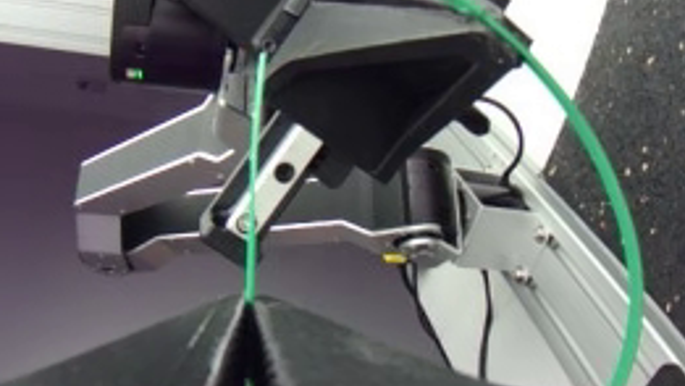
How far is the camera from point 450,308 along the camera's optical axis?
645mm

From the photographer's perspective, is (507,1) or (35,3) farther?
(35,3)

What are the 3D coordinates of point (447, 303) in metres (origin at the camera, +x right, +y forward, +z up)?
(0.119, 0.655, -0.123)

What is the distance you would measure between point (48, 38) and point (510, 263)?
593mm

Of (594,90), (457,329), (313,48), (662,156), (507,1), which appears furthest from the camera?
(457,329)

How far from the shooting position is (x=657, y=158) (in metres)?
0.375

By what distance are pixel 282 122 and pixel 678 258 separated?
0.296 meters

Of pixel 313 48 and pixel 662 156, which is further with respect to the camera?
pixel 662 156

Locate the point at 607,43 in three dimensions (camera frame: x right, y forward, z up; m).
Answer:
(0.213, 0.430, 0.113)

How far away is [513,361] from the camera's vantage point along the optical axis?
1.714ft

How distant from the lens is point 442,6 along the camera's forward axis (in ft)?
0.374

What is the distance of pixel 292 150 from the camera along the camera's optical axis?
184 millimetres

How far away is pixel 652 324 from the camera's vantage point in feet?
1.137

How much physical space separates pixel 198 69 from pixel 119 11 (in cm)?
4.4

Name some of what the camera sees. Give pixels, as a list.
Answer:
- wide bow (628, 261)

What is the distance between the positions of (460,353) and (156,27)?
0.489 metres

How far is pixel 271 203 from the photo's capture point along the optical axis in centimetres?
18.7

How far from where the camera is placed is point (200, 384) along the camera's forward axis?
0.204ft
